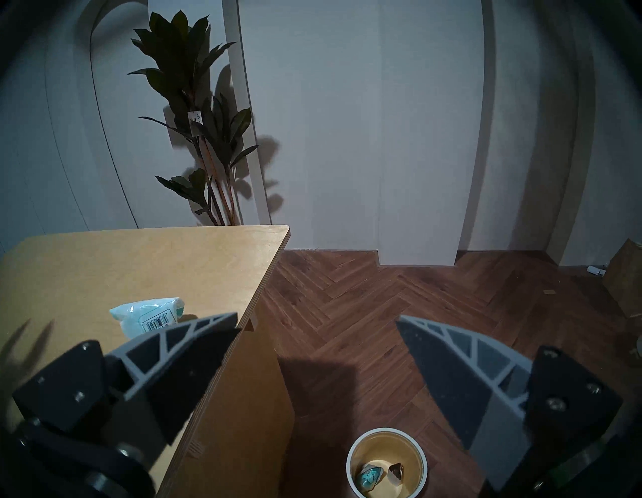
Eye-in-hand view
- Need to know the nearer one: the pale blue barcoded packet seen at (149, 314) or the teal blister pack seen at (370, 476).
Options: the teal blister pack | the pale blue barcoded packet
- the pale blue barcoded packet
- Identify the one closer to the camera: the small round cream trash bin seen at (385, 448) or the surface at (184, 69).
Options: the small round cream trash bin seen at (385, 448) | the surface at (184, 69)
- the small round cream trash bin seen at (385, 448)
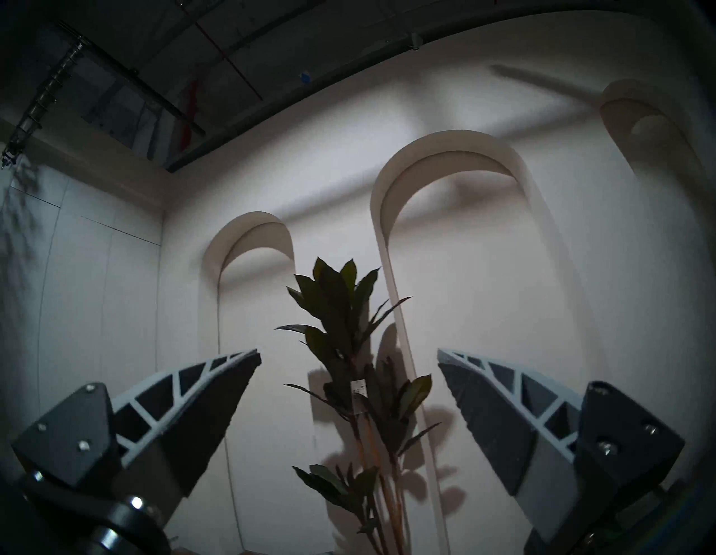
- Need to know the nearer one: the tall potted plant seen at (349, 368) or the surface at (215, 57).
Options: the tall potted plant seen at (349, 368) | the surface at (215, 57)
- the tall potted plant seen at (349, 368)
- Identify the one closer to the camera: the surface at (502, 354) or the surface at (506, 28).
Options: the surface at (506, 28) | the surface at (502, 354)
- the surface at (502, 354)
